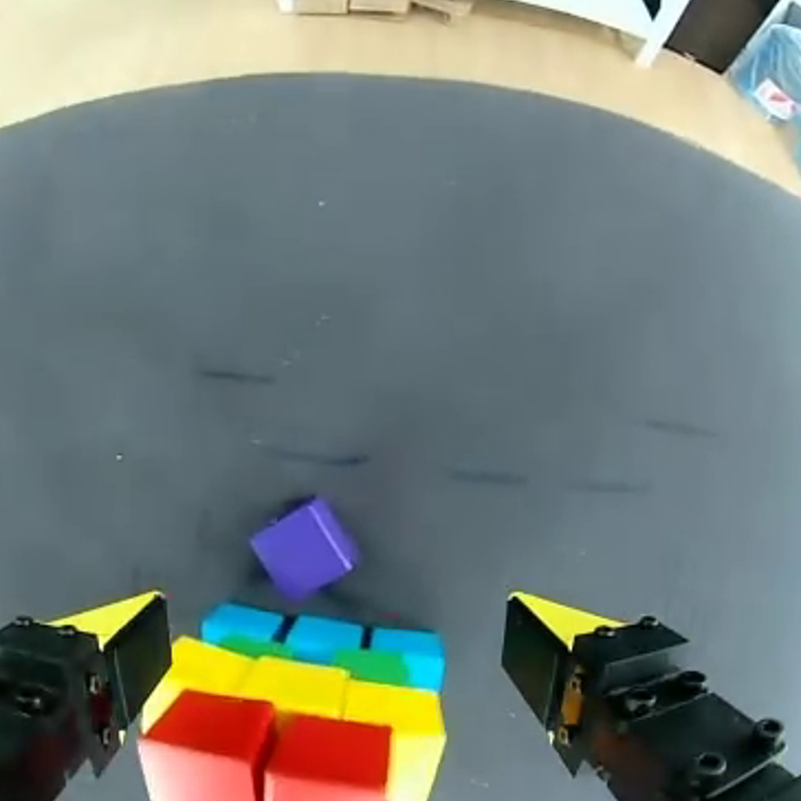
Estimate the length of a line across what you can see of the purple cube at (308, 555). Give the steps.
Physical size ~ 3.1 cm
Edge pixels: (282, 516), (327, 584)
Size in the image = sqrt((327 - 282)**2 + (584 - 516)**2) = 82 px
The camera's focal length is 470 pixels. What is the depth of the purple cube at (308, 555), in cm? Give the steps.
Distance = focal length * physical size / size in the image = 470 * 3.1 / 82 = 17.8 cm
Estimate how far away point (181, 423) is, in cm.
20.9
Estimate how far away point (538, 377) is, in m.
0.19
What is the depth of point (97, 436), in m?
0.21
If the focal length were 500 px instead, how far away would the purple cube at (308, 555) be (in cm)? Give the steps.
Distance = focal length * physical size / size in the image = 500 * 3.1 / 82 = 18.9 cm
